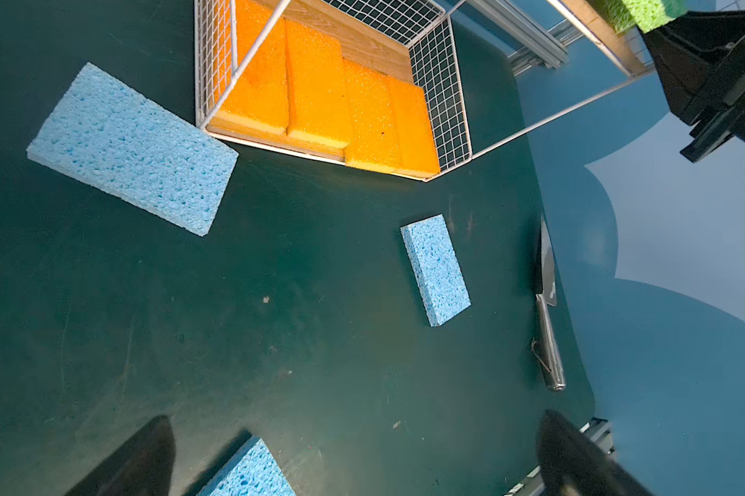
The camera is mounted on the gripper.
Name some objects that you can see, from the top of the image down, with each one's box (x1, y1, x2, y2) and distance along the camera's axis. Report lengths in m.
orange sponge: [286, 20, 352, 149], 0.352 m
orange sponge: [344, 60, 402, 173], 0.389 m
blue sponge: [27, 63, 237, 235], 0.248 m
orange sponge: [387, 77, 441, 178], 0.440 m
blue sponge: [401, 215, 471, 326], 0.440 m
metal knife: [531, 217, 566, 391], 0.557 m

